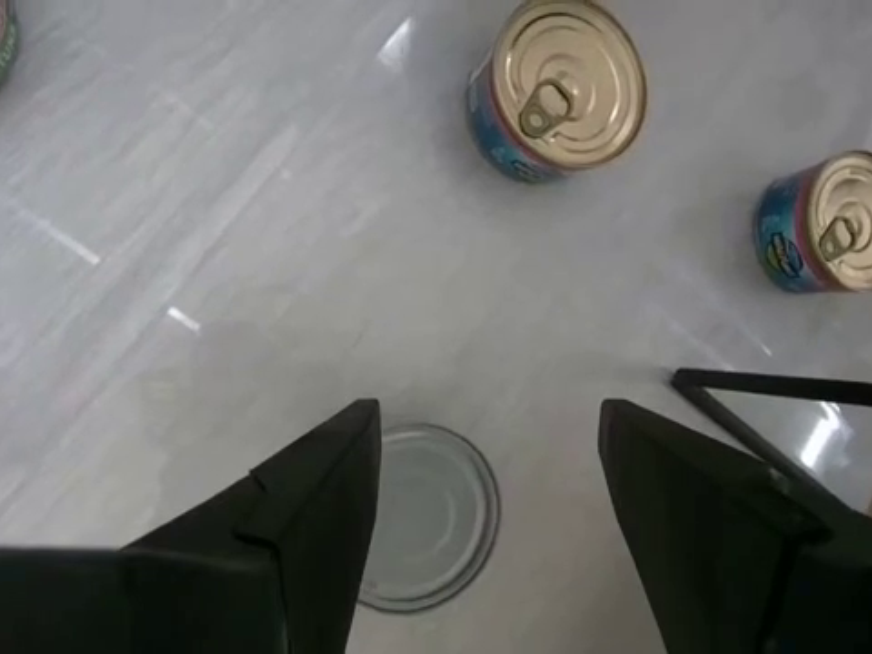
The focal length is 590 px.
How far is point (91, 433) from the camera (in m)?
0.255
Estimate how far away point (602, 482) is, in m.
0.336
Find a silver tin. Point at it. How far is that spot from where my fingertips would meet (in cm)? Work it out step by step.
Where the fingertips would meet: pixel (491, 435), depth ≈ 11.0 cm
Silver tin: pixel (424, 538), depth ≈ 26.6 cm
Forward = object depth - fingertip depth = 26.6 - 11.0 = 15.6 cm
Right of the fingertips ≈ -1.6 cm
Down from the fingertips ≈ 7.4 cm
Distance = √(forward² + right² + down²) = √(15.6² + (-1.6)² + 7.4²) = 17.3 cm
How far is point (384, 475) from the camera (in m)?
0.261
